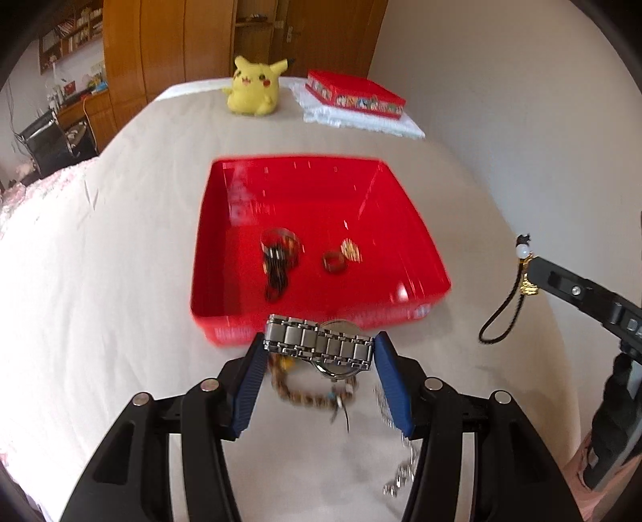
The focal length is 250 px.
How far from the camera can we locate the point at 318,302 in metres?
0.273

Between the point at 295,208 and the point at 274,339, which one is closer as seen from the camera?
the point at 274,339

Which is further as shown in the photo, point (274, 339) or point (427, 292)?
point (427, 292)

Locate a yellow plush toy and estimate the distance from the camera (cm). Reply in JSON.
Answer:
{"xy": [253, 90], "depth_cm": 43.1}

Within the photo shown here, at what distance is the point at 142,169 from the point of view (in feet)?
1.146

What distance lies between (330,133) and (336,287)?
1.292ft

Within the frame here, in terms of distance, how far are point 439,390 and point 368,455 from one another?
182mm

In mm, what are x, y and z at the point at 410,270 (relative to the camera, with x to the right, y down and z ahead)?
(116, -3, 307)

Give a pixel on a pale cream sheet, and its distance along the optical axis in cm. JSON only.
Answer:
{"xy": [120, 261], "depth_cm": 25.1}

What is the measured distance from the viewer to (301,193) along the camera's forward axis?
36.2 centimetres

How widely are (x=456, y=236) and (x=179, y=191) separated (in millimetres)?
468

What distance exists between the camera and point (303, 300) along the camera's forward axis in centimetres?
27.1

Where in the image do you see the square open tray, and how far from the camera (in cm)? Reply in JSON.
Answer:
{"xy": [224, 249], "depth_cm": 28.9}

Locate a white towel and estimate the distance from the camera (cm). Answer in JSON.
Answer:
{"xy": [360, 120], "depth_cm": 53.4}

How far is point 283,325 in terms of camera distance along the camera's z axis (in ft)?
0.373

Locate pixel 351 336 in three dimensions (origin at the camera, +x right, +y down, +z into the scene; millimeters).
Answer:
(15, 31, 118)

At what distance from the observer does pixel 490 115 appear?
2.658 ft

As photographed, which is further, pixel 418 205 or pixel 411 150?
pixel 411 150

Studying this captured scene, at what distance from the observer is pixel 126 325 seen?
0.213 meters

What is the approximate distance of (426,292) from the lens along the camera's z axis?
0.896ft

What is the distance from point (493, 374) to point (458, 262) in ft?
0.592

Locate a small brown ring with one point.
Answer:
(334, 263)

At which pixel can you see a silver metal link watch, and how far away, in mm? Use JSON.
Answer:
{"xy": [317, 341], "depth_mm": 114}
